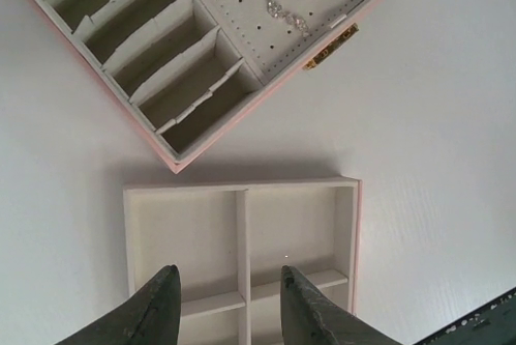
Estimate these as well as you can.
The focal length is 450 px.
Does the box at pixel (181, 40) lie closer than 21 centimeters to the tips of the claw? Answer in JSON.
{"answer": true}
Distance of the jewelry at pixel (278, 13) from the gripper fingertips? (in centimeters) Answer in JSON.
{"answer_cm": 15.7}
